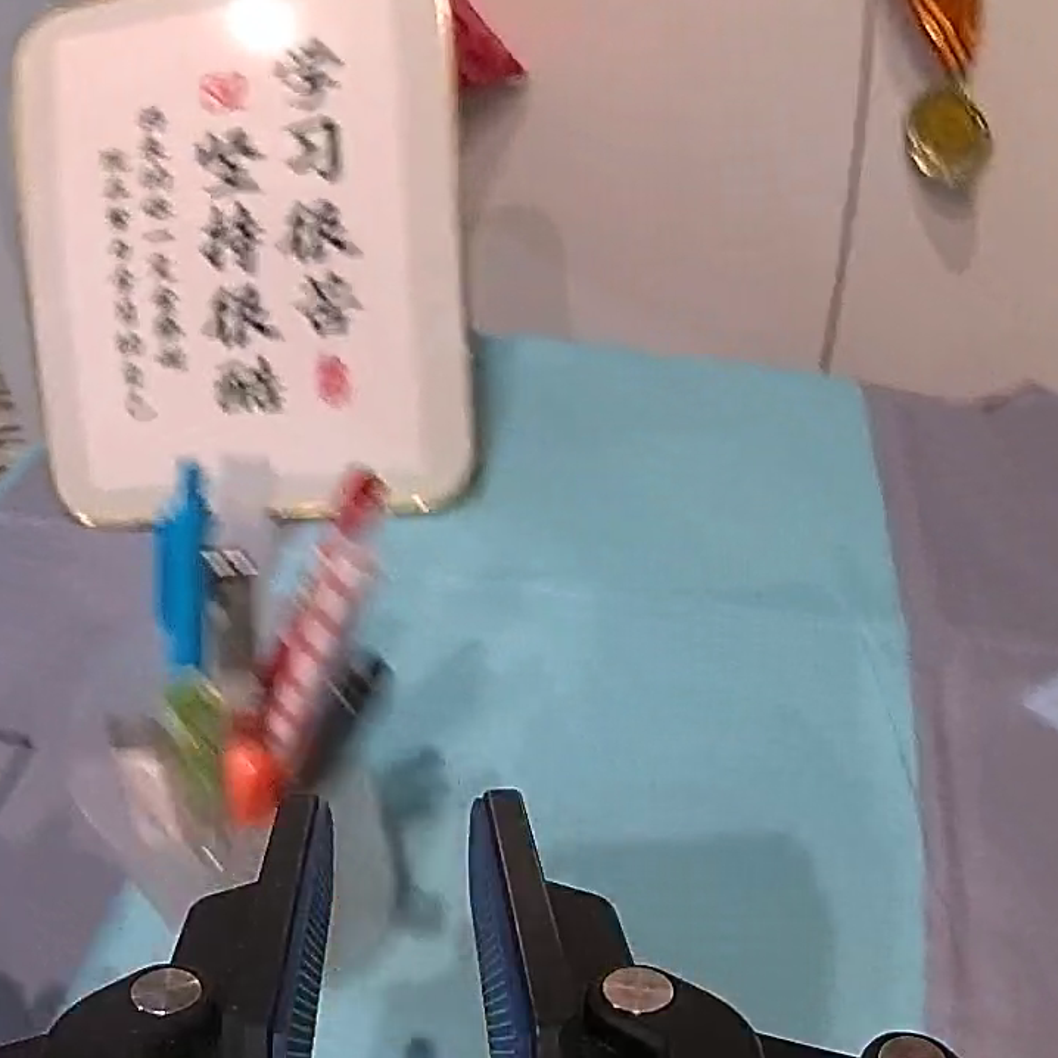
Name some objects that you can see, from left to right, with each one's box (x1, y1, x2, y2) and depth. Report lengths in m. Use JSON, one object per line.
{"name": "blue pen", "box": [153, 460, 211, 678], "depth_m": 0.214}
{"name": "red striped pen", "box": [225, 469, 386, 824], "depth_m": 0.217}
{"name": "gold medal", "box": [905, 83, 993, 192], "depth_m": 0.453}

